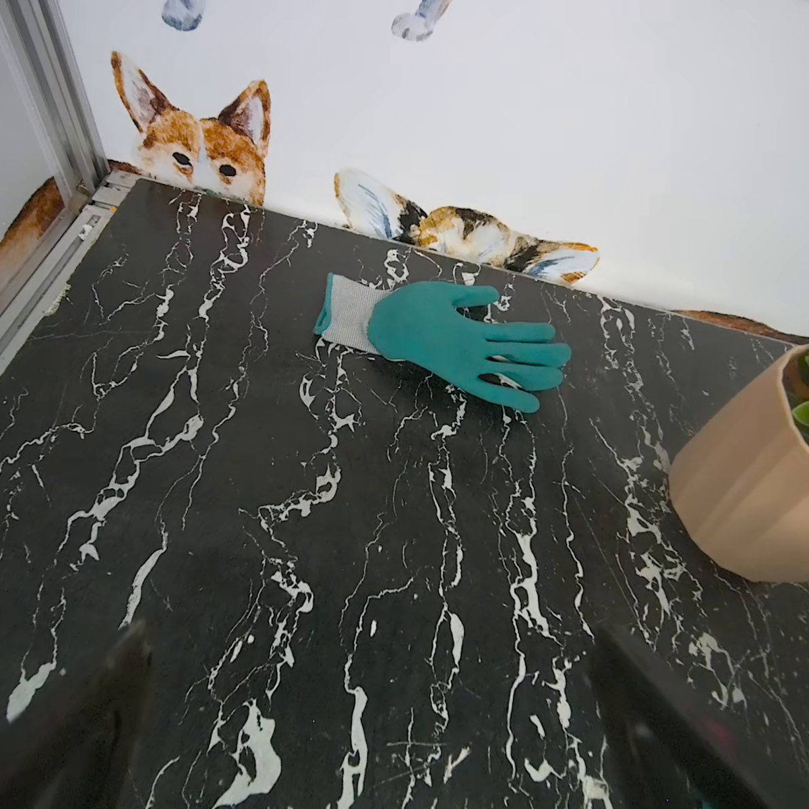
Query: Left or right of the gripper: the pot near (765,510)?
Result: right
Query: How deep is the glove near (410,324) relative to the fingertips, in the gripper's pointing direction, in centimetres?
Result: 30.8
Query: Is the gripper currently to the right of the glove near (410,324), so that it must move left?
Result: no
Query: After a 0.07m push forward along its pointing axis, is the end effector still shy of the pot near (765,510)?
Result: yes
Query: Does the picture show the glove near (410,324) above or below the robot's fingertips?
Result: above
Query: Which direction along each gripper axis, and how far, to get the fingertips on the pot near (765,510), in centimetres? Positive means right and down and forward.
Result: [24.6, 10.1, 16.2]
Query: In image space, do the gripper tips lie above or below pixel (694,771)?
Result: above
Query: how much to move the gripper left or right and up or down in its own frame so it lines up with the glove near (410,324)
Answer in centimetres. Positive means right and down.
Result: [3.0, 3.5]
